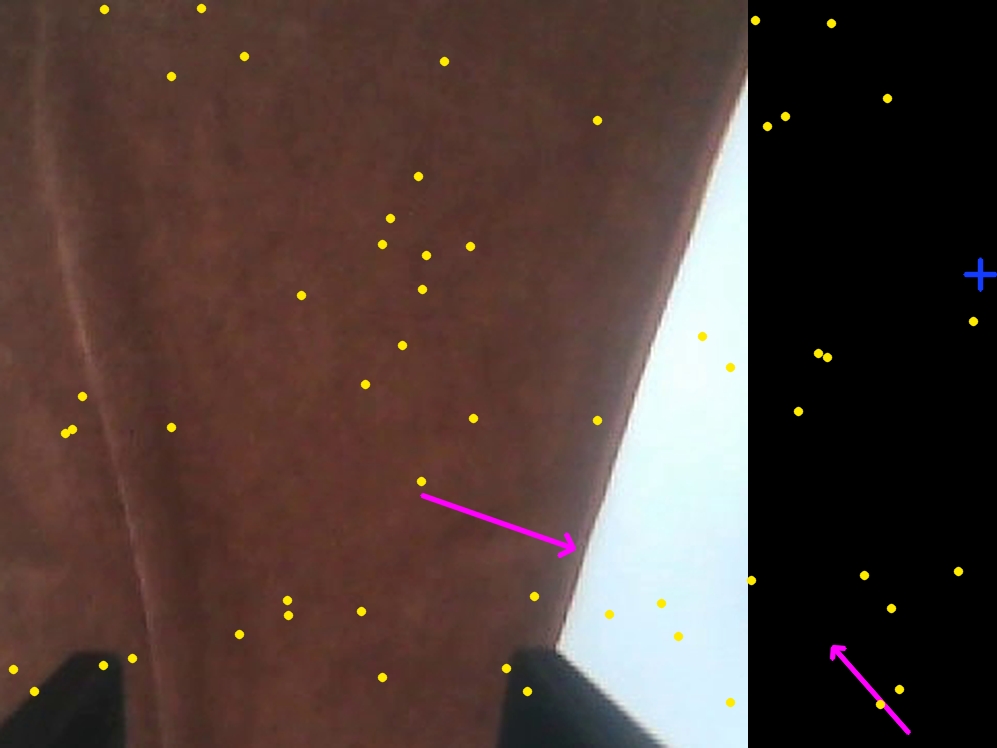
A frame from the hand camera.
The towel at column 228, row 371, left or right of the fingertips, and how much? Approximately 2.2 centimetres left.
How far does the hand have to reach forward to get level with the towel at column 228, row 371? Close to 21.3 centimetres.
